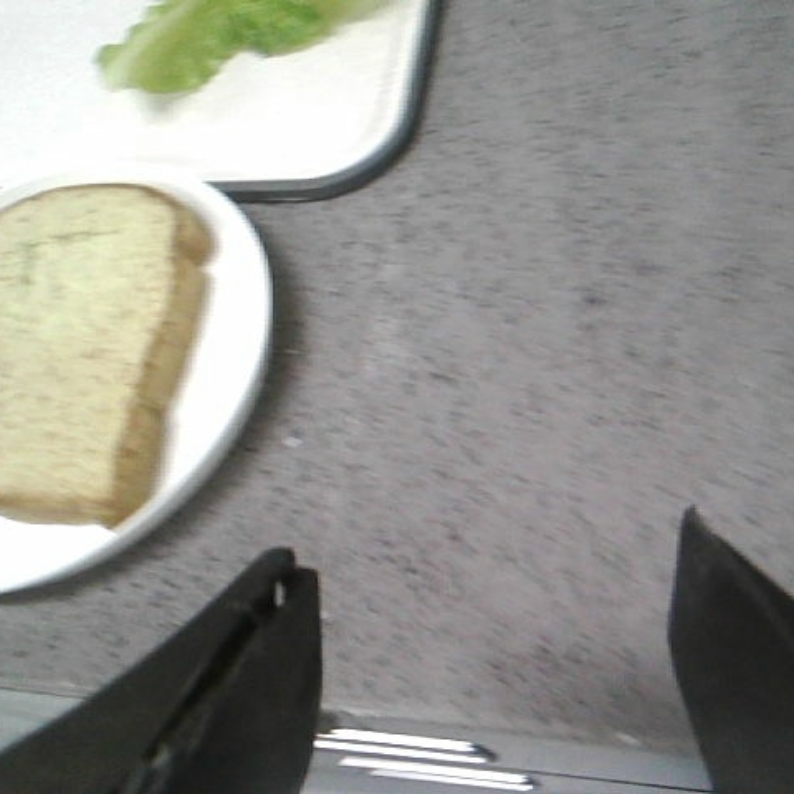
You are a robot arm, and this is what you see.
Prompt: If something struck the lettuce on its right as seen in the photo, would the lettuce move toward the edge or the middle of the frame?
Response: the edge

Prompt: To get the lettuce farther from the gripper, should someone slide it right or left in the camera image?
Response: left

Prompt: Is the plate seen at x=0, y=554's pixel x-coordinate greater than half the image width?
Response: no

